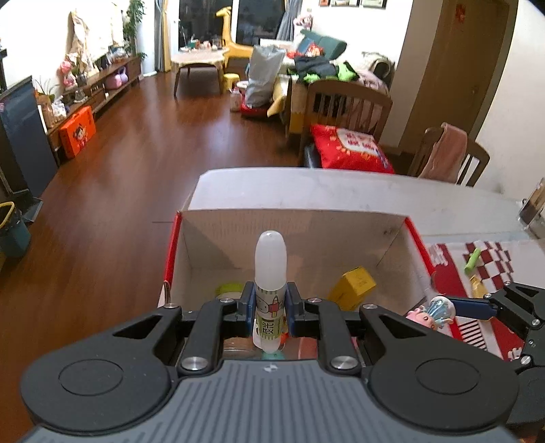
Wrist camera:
<question>When you look at this photo, can you tell me which of the two, the spot at (388, 178) or the spot at (183, 165), is positioned farther away from the camera that took it?</question>
<answer>spot at (183, 165)</answer>
<question>What depth would a depth sensor at the camera report for the spot at (465, 226)? (in millimetres) A rough figure will do. Just the number.</question>
<answer>462</answer>
<question>Camera distance of the spot at (256, 363)? (in millimetres) A rough figure will do. Just the number.</question>
<answer>60</answer>
<question>How far is the spot at (373, 261) from where the picture was taken? (in millimetres) A rough figure will do. Just the number.</question>
<answer>353</answer>
<question>Quick one: the spot at (230, 55) or the spot at (64, 164), which is farther out from the camera?</question>
<answer>spot at (230, 55)</answer>
